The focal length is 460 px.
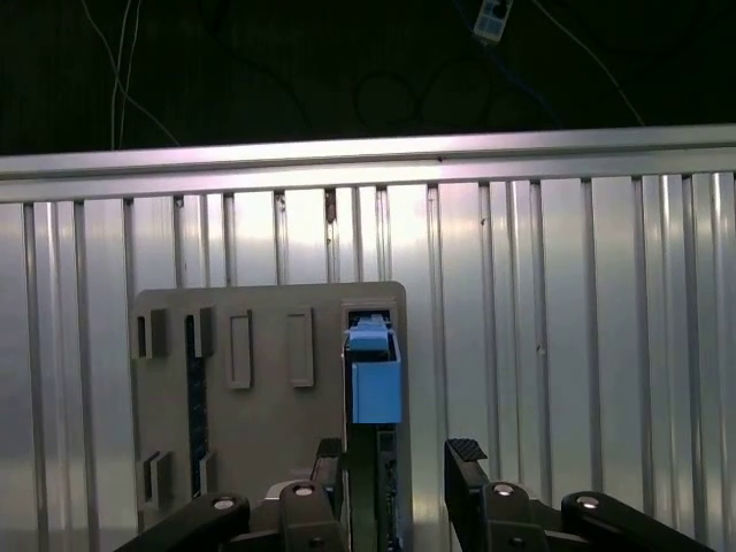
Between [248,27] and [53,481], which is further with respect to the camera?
[248,27]

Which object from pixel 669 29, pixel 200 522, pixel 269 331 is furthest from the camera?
pixel 669 29

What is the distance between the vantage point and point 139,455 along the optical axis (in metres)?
0.356

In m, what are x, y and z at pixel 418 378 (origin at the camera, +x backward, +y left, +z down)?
(-0.352, -0.040, 0.074)

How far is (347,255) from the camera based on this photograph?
13.95 inches

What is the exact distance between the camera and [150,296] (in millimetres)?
347

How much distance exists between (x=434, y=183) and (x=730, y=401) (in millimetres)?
287

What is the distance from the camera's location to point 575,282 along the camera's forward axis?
0.353 metres

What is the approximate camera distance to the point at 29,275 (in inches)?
14.12

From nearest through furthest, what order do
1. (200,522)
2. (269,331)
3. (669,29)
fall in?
1. (200,522)
2. (269,331)
3. (669,29)

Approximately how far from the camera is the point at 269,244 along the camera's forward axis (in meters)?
0.355

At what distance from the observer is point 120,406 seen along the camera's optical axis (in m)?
0.356

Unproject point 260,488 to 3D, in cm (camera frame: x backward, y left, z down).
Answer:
(-34.6, 8.1, 15.7)

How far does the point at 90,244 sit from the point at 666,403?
470 mm

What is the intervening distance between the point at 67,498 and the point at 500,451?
1.129ft

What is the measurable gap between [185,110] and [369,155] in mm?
1038

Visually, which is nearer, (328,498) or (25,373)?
(328,498)

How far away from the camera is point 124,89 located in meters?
1.204

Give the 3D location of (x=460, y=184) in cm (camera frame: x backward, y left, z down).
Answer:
(-35.5, -7.3, -7.6)

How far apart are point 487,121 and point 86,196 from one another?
3.409 feet

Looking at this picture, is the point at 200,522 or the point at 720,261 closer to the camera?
the point at 200,522

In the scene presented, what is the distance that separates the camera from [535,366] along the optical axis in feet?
1.160

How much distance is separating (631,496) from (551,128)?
103.9cm
